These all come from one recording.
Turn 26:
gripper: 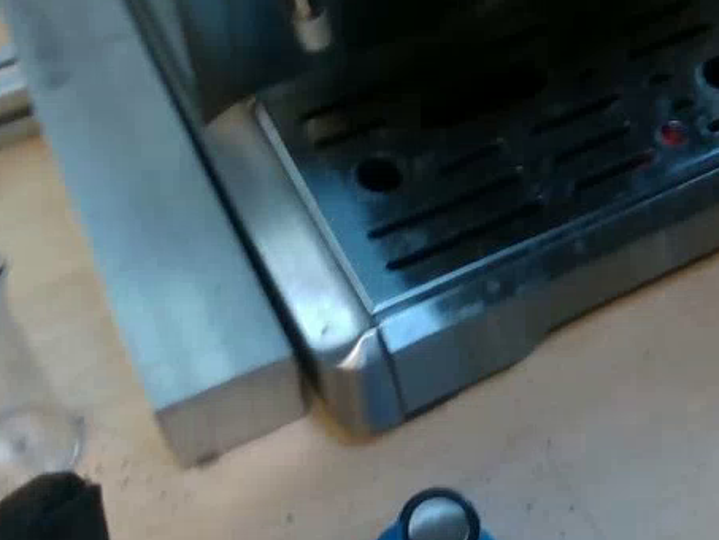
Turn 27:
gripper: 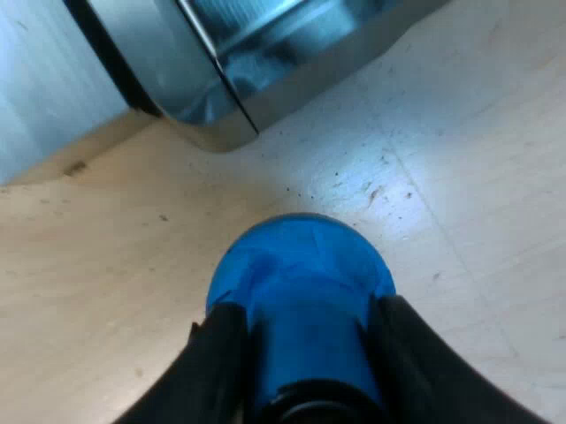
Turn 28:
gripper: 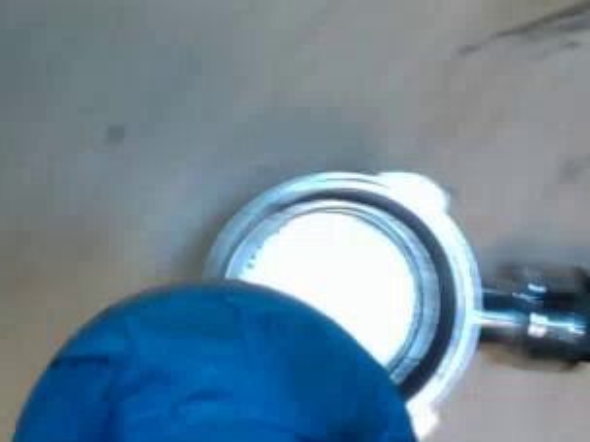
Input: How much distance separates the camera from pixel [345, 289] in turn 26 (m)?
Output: 0.340 meters
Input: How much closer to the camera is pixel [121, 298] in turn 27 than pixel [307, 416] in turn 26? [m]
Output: 0.140 meters
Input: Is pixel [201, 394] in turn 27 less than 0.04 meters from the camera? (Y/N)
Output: N
